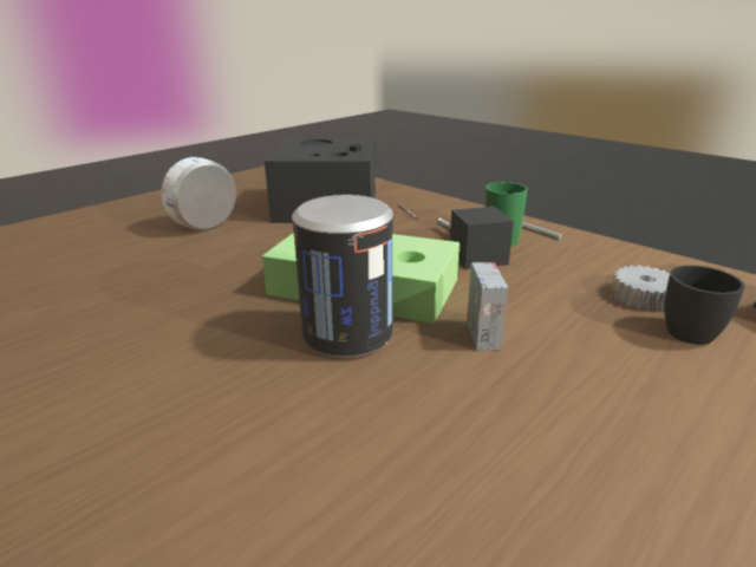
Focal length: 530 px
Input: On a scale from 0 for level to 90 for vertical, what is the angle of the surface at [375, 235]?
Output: about 90 deg
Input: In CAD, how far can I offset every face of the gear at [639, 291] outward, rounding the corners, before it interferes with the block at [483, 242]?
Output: about 10.3 cm
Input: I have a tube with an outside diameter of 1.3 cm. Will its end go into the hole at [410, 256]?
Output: yes
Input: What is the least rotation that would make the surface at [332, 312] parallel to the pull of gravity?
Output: about 0 deg
